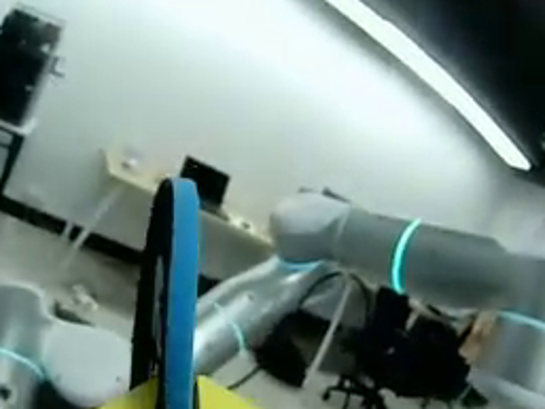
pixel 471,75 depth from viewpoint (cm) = 363.8
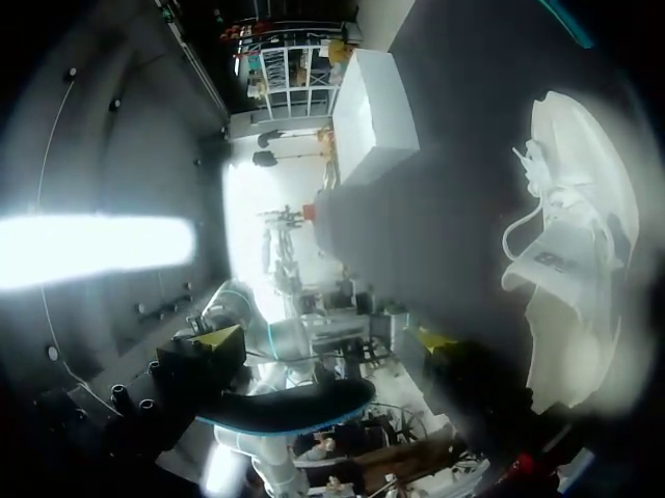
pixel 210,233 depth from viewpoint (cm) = 447.5
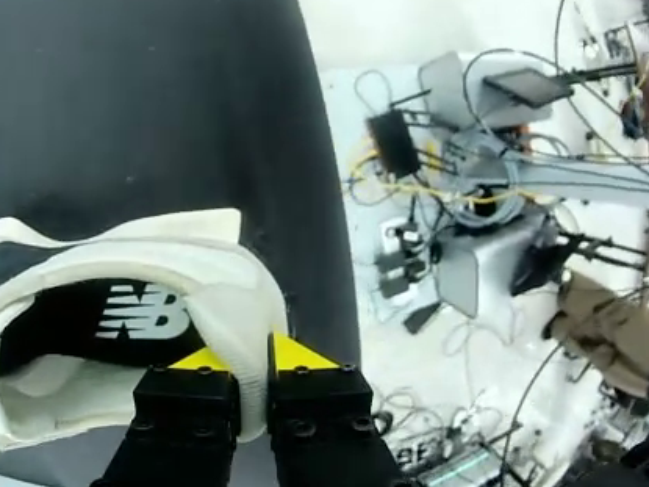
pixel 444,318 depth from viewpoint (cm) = 128.4
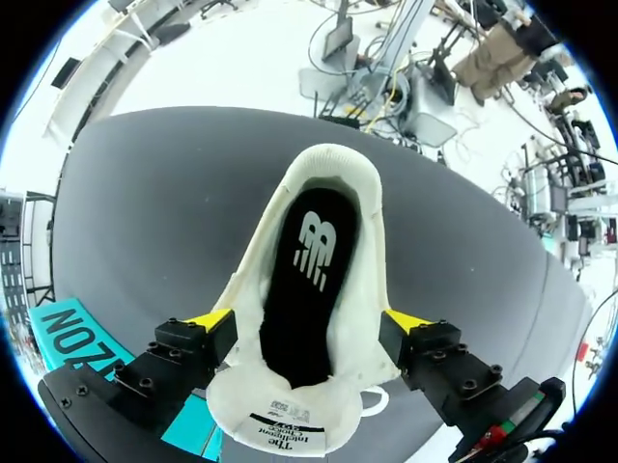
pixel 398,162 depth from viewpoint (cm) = 20.3
